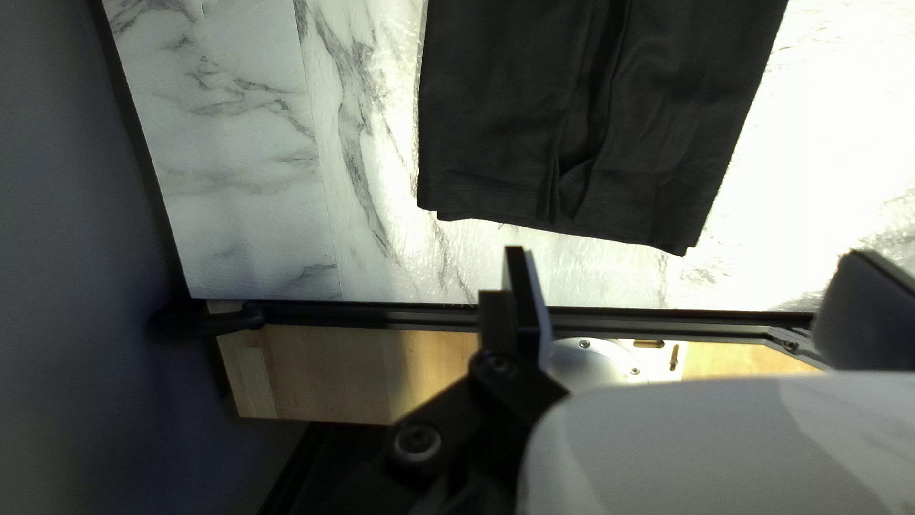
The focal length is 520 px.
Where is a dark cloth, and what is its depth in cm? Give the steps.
Location: (586, 93)
Edge pixels: (419, 125), (741, 127)
Apparent span = sqrt((741 - 419)^2 + (127 - 125)^2) = 322 px
Physical span ≈ 23.7 cm
Distance from the camera = focal length * physical span / apparent span = 520 * 23.7 / 322 = 38.3 cm
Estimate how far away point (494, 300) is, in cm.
13.4
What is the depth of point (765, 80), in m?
0.374
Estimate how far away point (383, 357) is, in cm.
53.7
